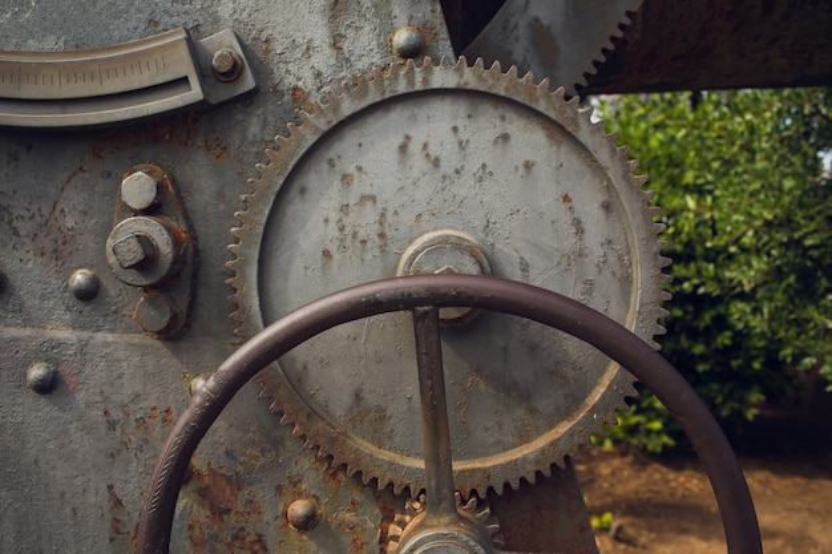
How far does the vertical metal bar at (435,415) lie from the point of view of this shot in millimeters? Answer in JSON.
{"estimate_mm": 897}

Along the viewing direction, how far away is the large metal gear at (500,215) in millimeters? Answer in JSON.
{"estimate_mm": 969}

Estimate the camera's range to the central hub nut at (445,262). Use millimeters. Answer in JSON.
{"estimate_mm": 954}

